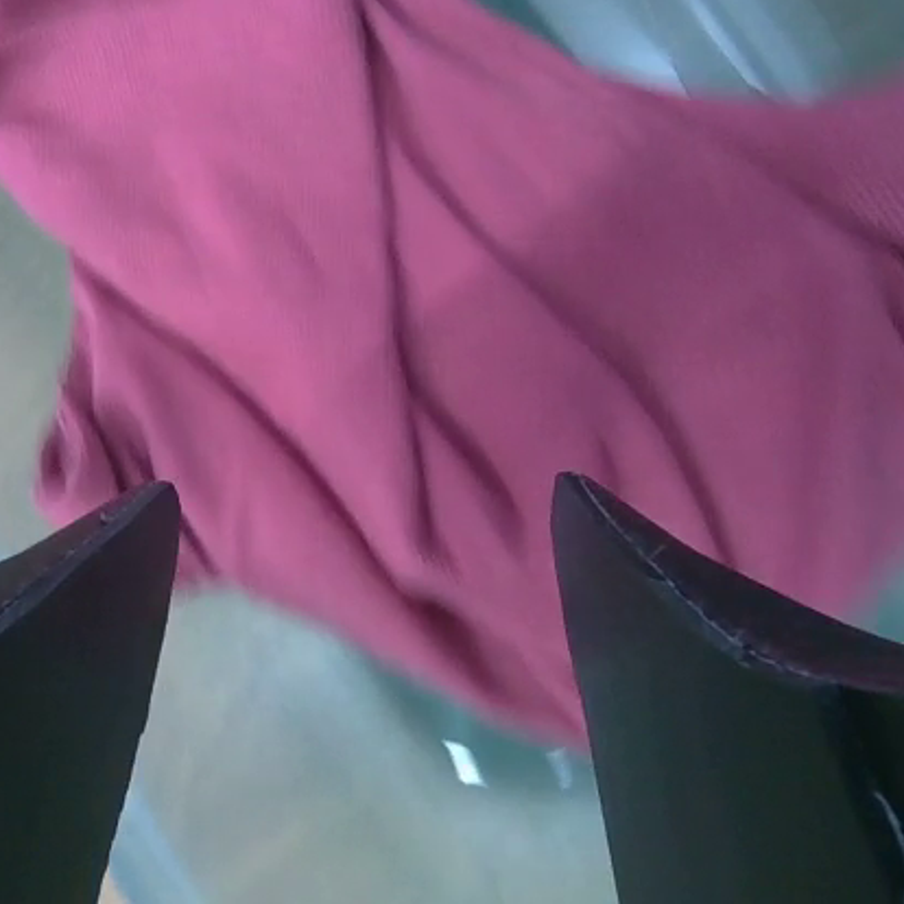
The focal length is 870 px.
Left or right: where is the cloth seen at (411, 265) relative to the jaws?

Right

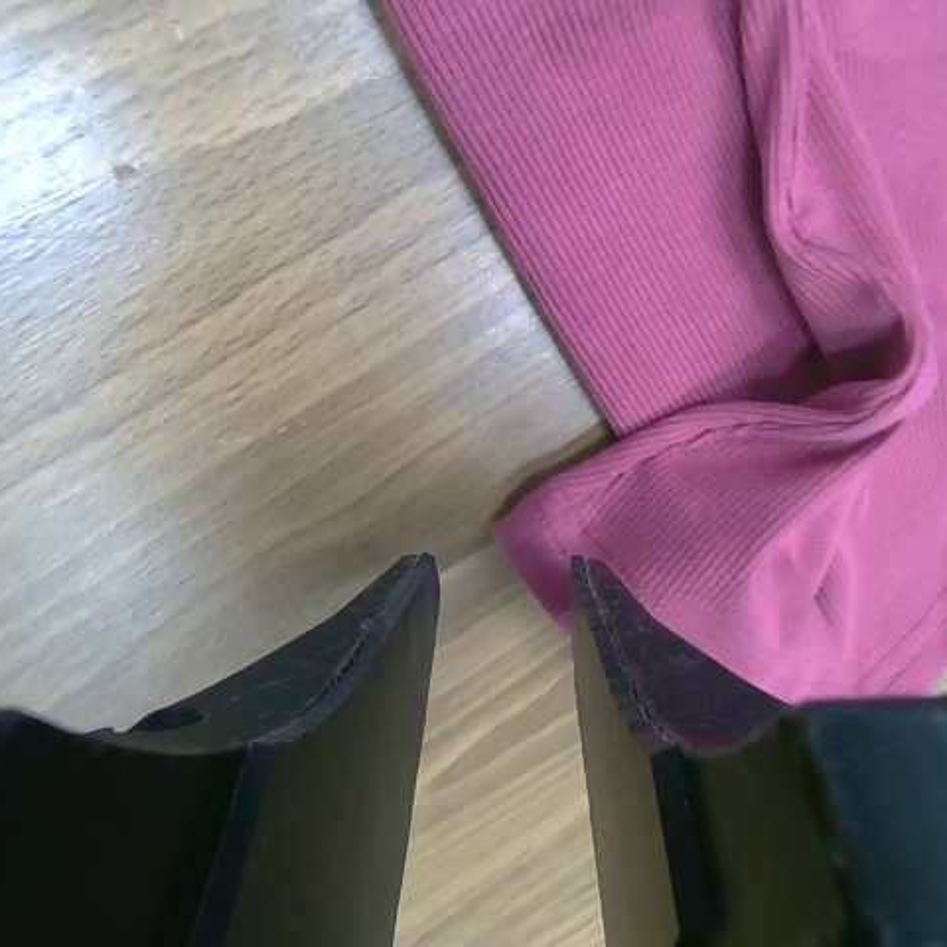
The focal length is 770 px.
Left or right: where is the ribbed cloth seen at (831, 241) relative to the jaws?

Right

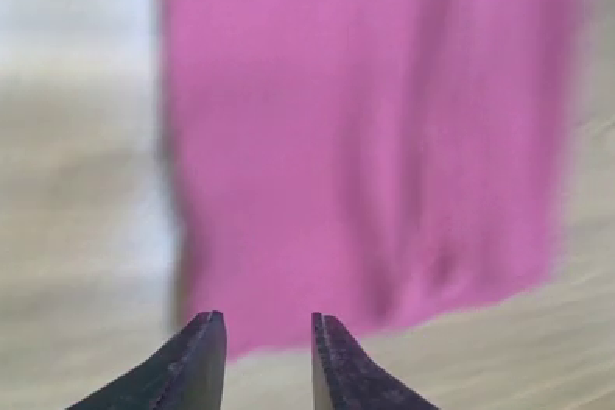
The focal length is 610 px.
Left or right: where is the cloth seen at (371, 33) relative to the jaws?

Right

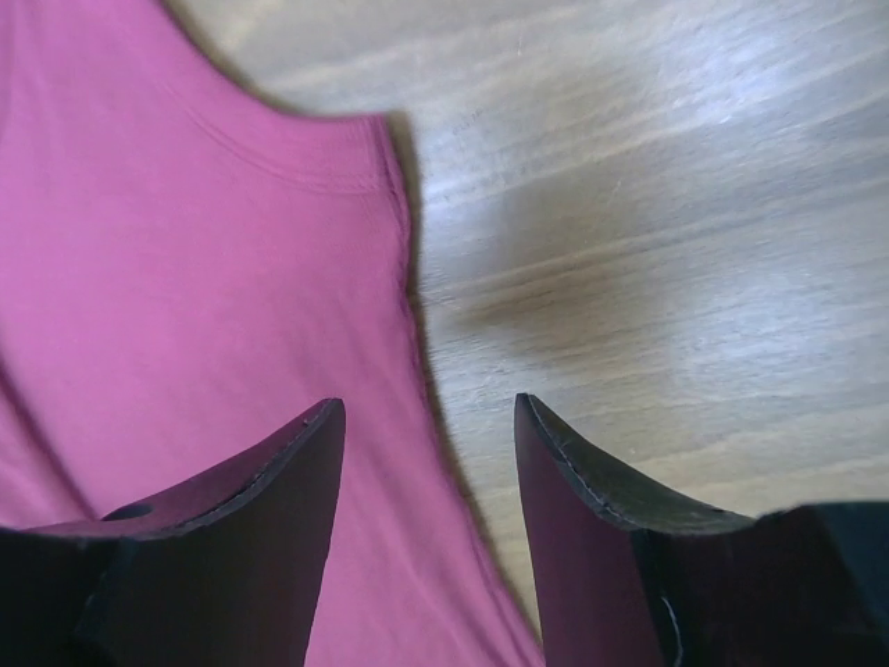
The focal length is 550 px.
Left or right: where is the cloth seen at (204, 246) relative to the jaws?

Left

